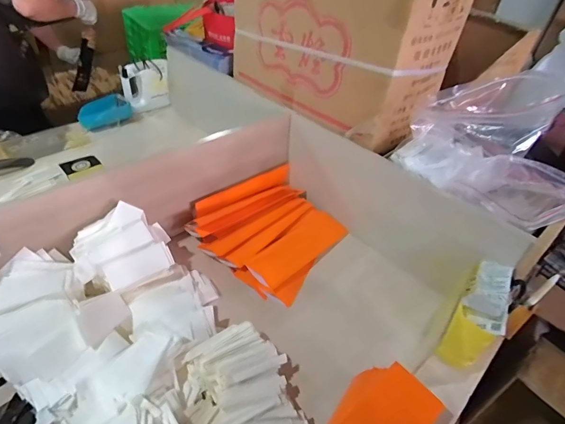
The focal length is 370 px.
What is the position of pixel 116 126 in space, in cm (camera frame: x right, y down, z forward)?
(-49.3, -25.4, 108.9)

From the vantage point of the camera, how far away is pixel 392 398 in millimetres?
519

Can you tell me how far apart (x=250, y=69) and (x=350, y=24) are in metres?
0.279

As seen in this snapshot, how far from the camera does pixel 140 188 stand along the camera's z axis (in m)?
0.739

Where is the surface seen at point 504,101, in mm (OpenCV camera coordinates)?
(399, -200, 693)

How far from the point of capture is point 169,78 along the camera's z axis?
1.145 meters

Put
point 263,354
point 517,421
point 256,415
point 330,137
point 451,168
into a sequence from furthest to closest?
point 517,421, point 330,137, point 451,168, point 263,354, point 256,415

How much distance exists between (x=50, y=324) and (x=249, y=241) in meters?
0.376

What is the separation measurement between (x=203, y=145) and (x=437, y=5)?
1.677 ft

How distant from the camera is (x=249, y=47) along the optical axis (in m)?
0.886

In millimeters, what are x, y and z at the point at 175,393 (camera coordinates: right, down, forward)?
(-149, 251, 511)

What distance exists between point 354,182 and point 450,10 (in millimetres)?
366

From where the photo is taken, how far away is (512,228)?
0.621 metres

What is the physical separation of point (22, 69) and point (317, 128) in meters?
1.333

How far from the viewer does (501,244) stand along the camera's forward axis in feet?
2.163

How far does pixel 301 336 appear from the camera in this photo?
2.185 feet

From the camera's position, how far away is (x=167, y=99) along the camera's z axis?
117.0 centimetres

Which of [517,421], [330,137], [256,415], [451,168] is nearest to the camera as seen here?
[256,415]

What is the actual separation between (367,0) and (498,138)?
13.40 inches

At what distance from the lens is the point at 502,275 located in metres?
0.613

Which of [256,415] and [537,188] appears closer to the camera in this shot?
[256,415]

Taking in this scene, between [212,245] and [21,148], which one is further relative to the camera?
[21,148]
